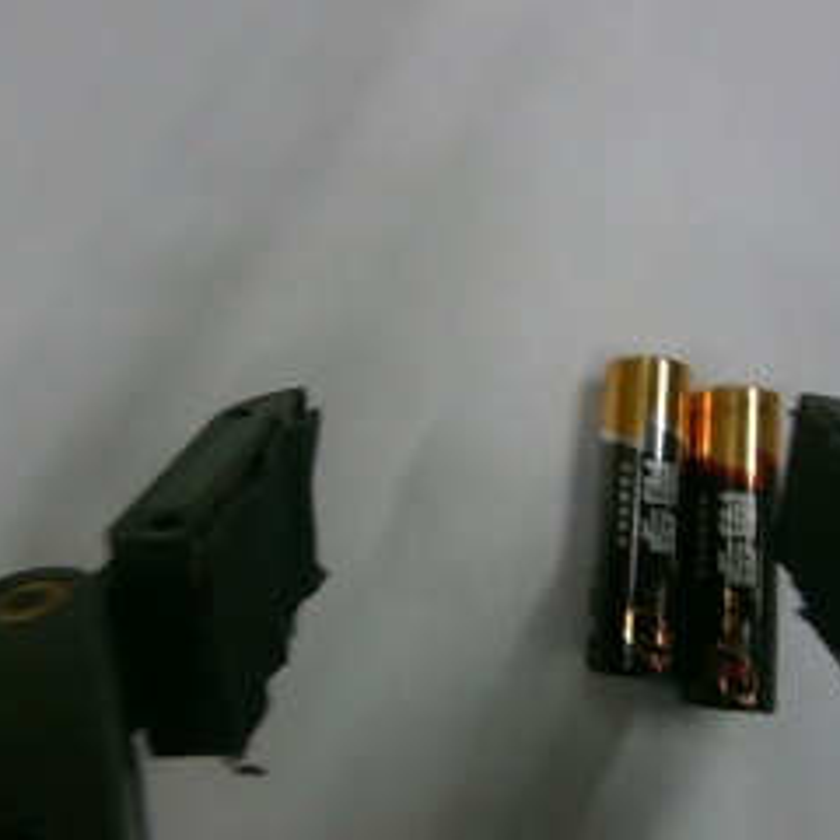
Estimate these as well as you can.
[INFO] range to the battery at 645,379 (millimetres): 120
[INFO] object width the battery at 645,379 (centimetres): 1.1
